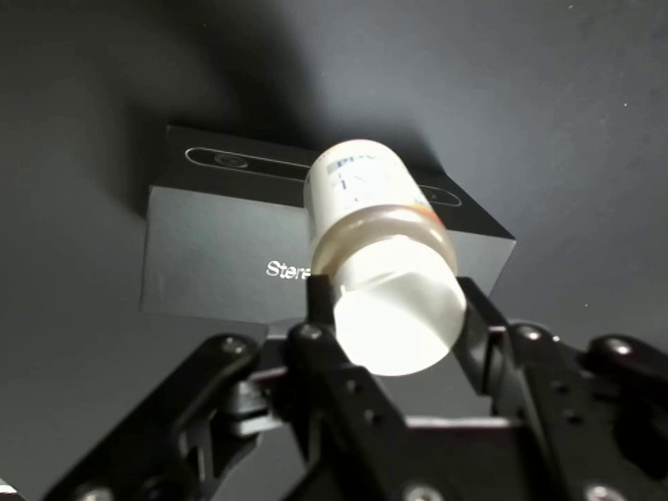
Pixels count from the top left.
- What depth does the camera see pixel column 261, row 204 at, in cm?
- 25 centimetres
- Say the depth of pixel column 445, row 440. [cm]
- 9 centimetres
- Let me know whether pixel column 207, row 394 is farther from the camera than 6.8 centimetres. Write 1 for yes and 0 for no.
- 1
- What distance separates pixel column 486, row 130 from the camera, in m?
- 0.37 metres
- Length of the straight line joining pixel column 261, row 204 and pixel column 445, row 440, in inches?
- 7 inches
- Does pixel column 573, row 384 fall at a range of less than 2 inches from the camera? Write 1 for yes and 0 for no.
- 0
